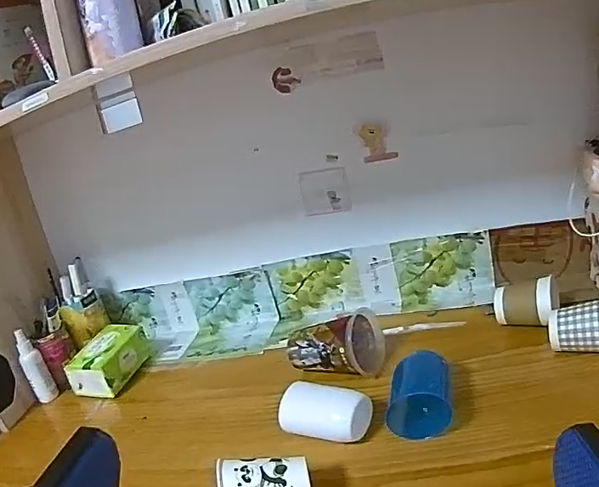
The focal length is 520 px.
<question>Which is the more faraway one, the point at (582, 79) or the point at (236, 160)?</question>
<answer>the point at (236, 160)</answer>
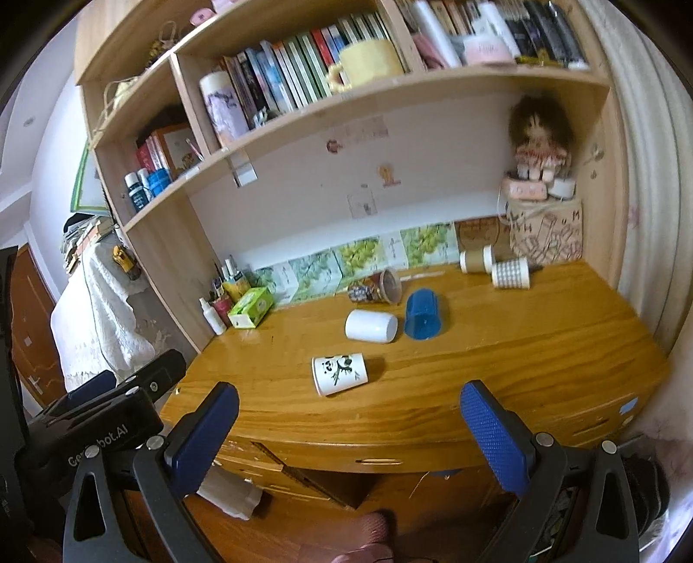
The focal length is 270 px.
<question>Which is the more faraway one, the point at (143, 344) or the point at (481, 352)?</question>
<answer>the point at (143, 344)</answer>
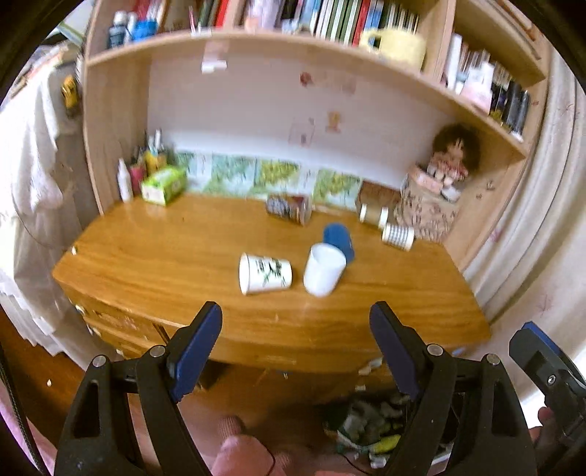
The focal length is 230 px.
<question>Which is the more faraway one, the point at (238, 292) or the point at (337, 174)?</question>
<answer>the point at (337, 174)</answer>
